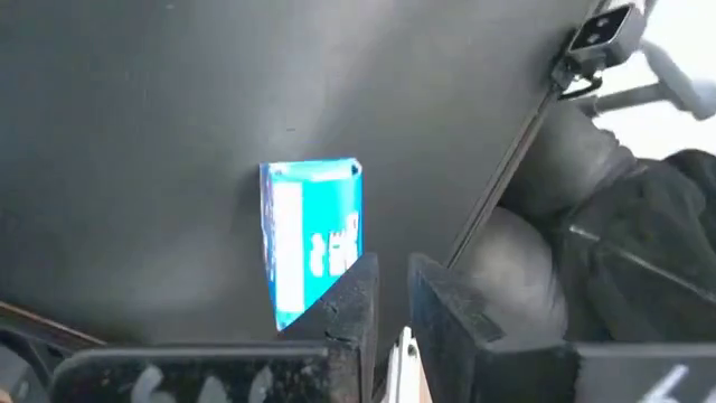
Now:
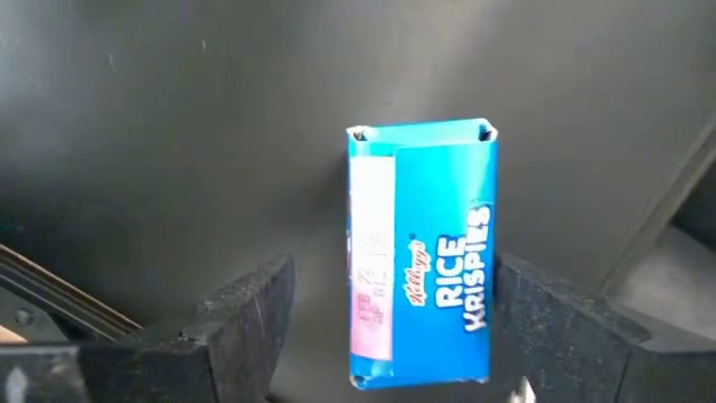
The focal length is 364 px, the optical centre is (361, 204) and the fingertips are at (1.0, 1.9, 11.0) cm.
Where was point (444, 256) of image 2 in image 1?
[333, 244]
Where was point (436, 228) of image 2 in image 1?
[328, 228]
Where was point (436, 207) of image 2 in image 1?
[328, 215]
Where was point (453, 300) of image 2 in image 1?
[340, 270]
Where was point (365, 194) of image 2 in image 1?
[283, 208]
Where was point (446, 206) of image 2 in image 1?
[333, 214]
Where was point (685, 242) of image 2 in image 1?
[507, 218]
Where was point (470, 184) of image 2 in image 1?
[347, 201]
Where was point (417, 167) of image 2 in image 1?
[315, 193]
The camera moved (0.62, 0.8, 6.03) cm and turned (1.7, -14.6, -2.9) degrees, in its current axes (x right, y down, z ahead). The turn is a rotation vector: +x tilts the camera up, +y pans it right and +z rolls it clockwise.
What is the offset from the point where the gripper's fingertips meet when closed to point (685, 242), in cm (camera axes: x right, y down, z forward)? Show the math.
In image 1: (507, 218)
Lens distortion: small
Without the rotation = (507, 218) rotated by (-1.7, 14.6, 2.9) degrees = (629, 243)
Parallax in x = 629 − 685 = -56 px
Pixels from centre = 629 − 361 = 268 px
Depth = (focal length × move right − pixels from centre × move ahead) ÷ parallax = (364 × 0.62 − 268 × 6.03) ÷ (-56) = (225.68 − 1616.04) ÷ (-56) = -1390.36 ÷ (-56) = 24.8 cm
Right of the camera ≈ 22.4 cm
Down from the camera ≈ 2.6 cm
From the fingertips = (right, down, depth) − fingertips = (22.4, 2.6, 24.8) − (1.0, 1.9, 11.0) = (21.4, 0.7, 13.8) cm
Is that point where the fingertips would close? no
